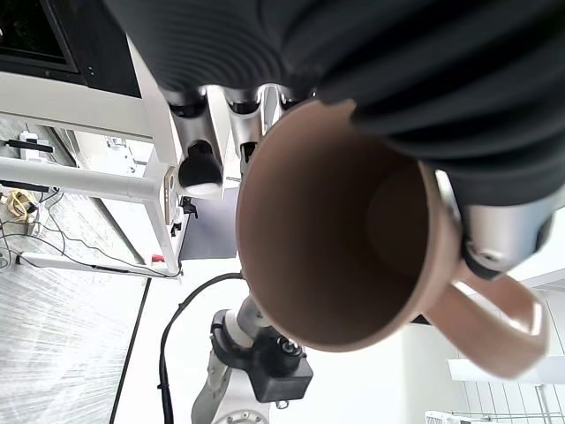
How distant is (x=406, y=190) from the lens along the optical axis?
0.137 meters

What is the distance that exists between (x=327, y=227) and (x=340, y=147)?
0.142 ft

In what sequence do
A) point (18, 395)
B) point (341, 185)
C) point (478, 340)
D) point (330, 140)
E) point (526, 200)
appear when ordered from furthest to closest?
point (18, 395) > point (341, 185) > point (330, 140) > point (478, 340) > point (526, 200)

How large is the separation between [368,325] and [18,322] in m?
1.753

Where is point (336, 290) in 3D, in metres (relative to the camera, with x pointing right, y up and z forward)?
(0.023, -0.029, 0.129)

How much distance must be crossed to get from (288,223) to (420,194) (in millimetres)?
65

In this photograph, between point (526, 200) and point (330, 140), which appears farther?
point (330, 140)

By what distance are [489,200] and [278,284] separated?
0.271ft

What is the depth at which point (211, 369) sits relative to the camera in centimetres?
20.6

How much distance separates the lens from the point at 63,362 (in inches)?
65.04

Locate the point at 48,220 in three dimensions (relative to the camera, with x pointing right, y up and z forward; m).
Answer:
(-1.163, 0.040, 1.345)

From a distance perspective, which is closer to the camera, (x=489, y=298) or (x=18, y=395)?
(x=489, y=298)

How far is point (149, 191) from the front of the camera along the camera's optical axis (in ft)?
2.274

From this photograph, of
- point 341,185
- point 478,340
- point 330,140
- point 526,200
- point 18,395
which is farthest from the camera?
point 18,395

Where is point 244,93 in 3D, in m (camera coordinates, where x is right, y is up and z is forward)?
(-0.016, 0.051, 0.104)

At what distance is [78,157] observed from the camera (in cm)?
133.4

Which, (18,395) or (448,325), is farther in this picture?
(18,395)

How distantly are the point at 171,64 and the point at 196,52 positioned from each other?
0.011 m

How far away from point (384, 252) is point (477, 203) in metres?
0.086

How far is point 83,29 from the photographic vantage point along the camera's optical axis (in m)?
0.363

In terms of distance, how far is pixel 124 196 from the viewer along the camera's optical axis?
693 mm

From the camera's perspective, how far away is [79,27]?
36.2 centimetres

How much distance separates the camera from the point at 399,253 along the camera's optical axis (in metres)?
0.143
